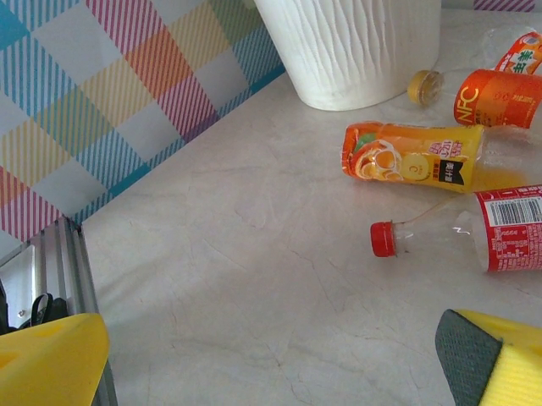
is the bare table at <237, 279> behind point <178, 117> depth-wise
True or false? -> false
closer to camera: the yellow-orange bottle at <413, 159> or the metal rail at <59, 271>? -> the yellow-orange bottle
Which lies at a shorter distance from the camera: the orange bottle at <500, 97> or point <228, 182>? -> the orange bottle at <500, 97>
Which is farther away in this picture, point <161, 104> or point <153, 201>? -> point <161, 104>
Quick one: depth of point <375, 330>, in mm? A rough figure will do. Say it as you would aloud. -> two hundred seventy-two millimetres
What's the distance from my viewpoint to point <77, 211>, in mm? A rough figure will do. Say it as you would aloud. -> six hundred twenty-four millimetres
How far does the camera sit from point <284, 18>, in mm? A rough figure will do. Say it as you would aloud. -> four hundred one millimetres
